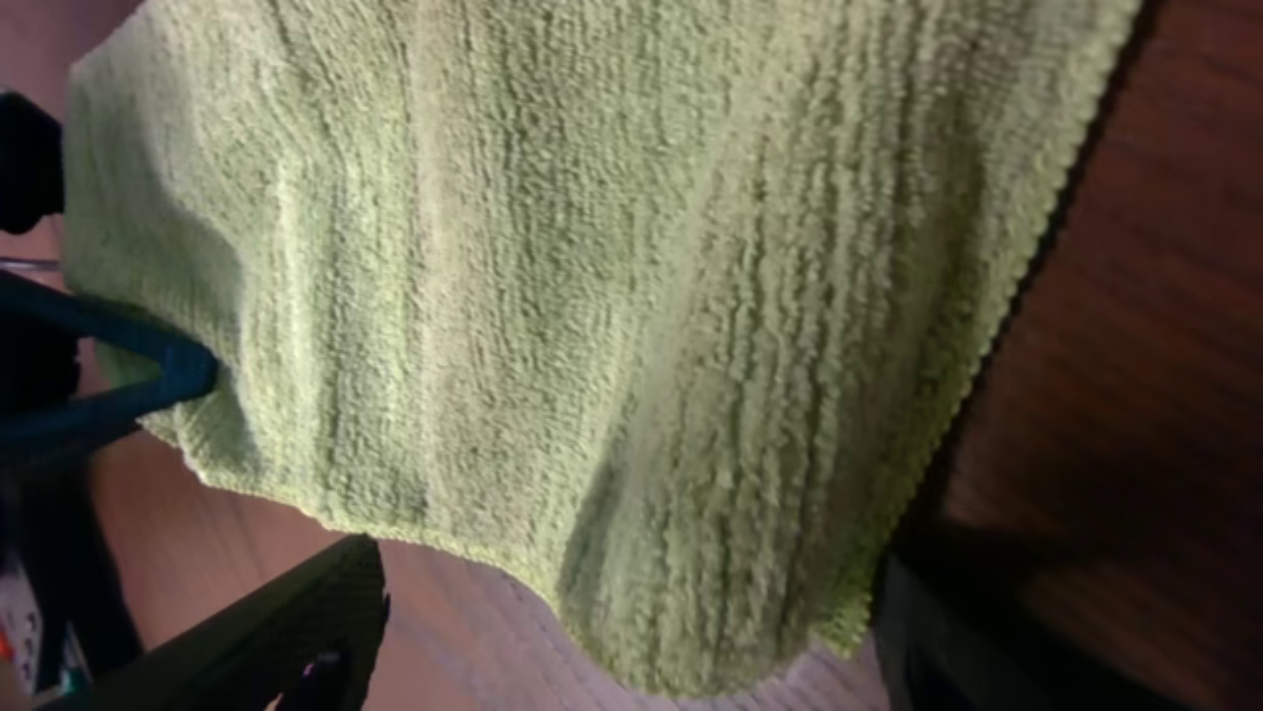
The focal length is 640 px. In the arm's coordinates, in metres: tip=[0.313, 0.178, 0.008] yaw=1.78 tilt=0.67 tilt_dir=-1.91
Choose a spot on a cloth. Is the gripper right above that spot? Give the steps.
Cloth: at (585, 253)
Going straight down, the gripper lands at: (624, 587)
Gap right in the picture ≈ -0.024 m
Gap up in the picture ≈ 0.051 m
Picture right, in the arm's axes = (cos(yaw), sin(yaw)) = (cos(1.78), sin(1.78)) = (-0.208, 0.978)
Picture up, in the arm's axes = (-sin(yaw), cos(yaw)) = (-0.978, -0.208)
Move = gap right · picture right + gap up · picture up = -0.024 · (-0.208, 0.978) + 0.051 · (-0.978, -0.208) = (-0.045, -0.034) m
New position = tip + move = (0.313, 0.178) + (-0.045, -0.034) = (0.268, 0.144) m
Length of the move = √((-0.045)² + (-0.034)²) = 0.056 m
Lined up (within 0.02 m)? 0.056 ≥ 0.02, so no
